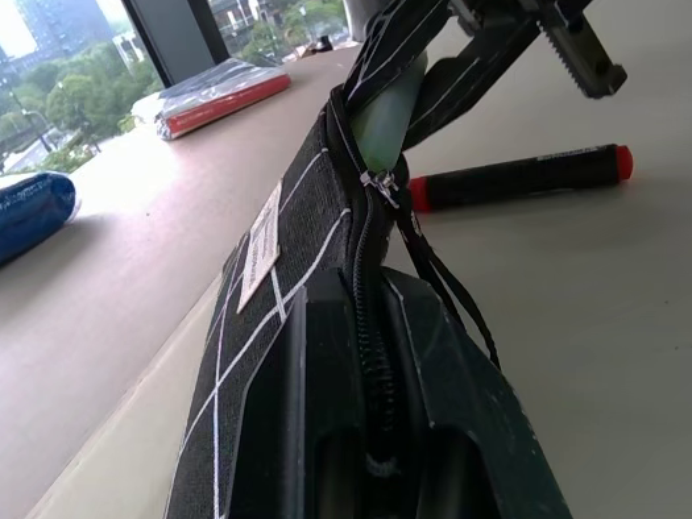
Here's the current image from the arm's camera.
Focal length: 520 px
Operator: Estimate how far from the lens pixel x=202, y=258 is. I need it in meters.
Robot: 0.32 meters
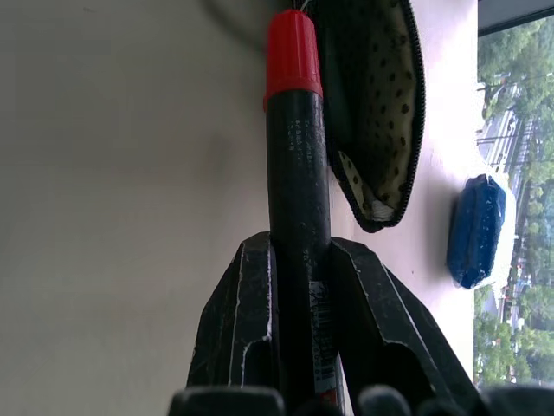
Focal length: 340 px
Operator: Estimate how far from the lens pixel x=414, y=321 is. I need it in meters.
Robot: 0.06 meters
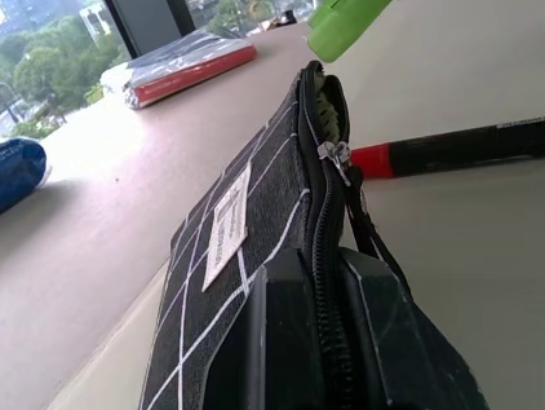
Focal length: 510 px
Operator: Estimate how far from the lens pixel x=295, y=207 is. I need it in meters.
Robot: 0.12 meters
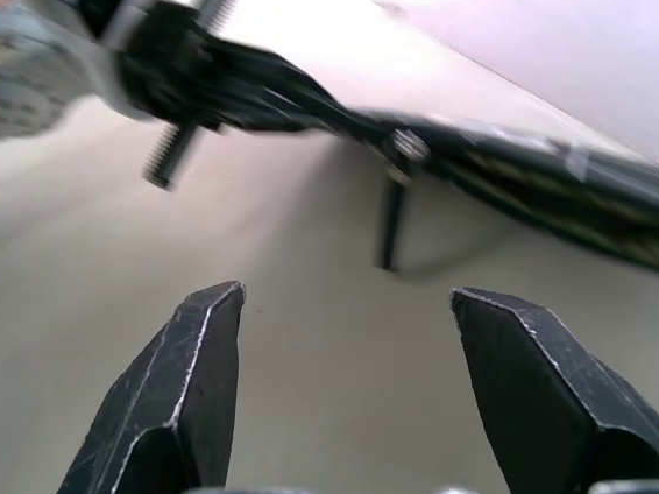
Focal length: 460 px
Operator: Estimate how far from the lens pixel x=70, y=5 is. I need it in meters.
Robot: 0.18 meters
